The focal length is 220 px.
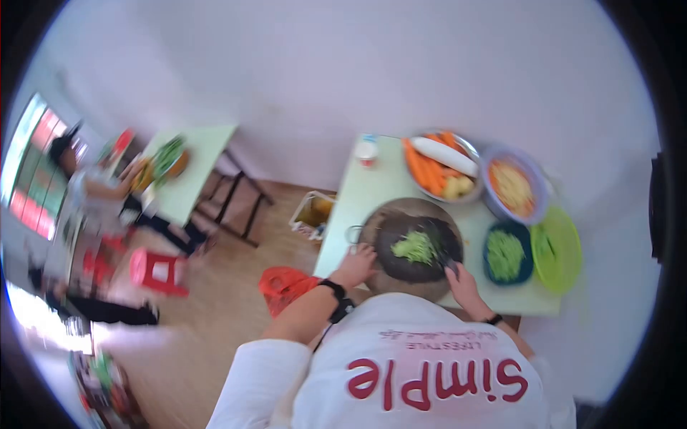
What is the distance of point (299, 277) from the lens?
1.21 meters

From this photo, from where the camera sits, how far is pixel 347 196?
2.512ft

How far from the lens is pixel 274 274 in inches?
47.17

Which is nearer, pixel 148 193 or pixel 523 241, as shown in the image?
pixel 523 241

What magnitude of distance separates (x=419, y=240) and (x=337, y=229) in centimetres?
25.7

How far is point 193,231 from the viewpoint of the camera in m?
1.36

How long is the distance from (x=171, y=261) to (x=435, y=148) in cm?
179.5

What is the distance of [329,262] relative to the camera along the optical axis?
0.65 metres

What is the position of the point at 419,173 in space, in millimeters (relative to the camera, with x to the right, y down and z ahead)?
(286, -109, 666)

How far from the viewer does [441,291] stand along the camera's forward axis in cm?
54.3

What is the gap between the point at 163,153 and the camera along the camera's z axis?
2.936ft

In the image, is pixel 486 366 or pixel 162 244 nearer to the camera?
pixel 486 366

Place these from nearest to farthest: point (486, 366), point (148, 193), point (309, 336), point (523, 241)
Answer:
point (486, 366), point (309, 336), point (523, 241), point (148, 193)

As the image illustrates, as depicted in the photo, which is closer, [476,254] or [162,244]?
[476,254]

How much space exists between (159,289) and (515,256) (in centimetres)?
213.0

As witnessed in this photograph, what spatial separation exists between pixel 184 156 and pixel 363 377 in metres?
1.19

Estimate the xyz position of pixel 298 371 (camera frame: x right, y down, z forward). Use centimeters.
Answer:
(-3.6, 17.9, 18.9)

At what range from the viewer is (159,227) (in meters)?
1.10

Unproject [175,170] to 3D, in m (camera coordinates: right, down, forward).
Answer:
(-0.812, -0.193, 0.920)

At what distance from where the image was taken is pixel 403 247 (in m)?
0.60

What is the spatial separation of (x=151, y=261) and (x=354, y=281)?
5.169 feet

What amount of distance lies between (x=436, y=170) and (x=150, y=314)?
2211 millimetres

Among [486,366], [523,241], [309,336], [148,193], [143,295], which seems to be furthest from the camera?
[143,295]
